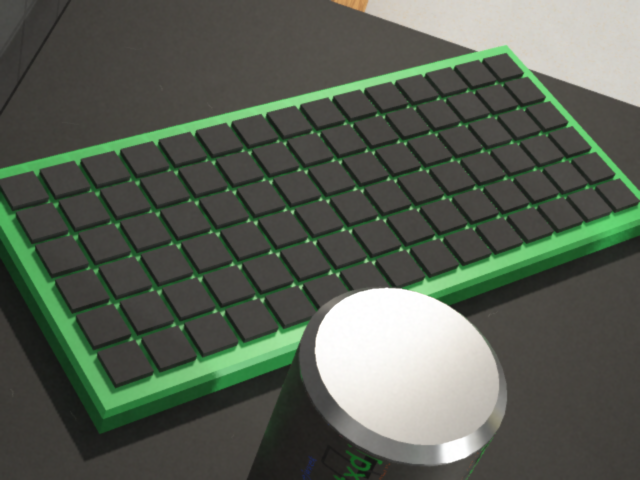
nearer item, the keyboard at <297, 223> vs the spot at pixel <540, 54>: the keyboard at <297, 223>
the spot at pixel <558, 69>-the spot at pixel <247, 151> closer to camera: the spot at pixel <247, 151>
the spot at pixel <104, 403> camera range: 49.5 cm
